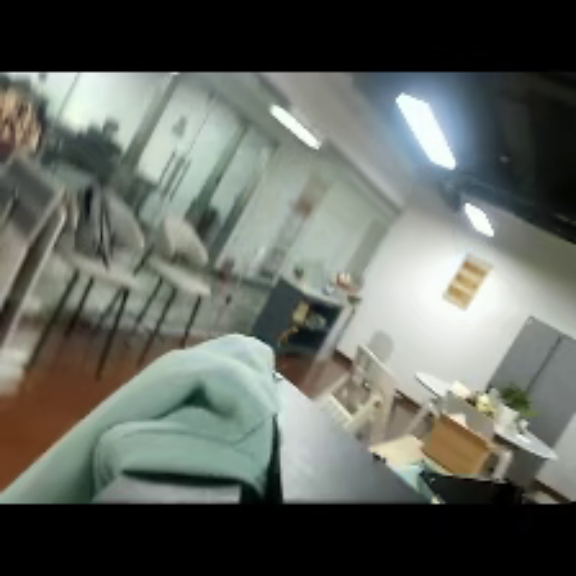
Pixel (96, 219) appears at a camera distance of 3.7 m.
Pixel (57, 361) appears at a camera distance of 3.6 m.
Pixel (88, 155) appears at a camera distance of 3.6 m.
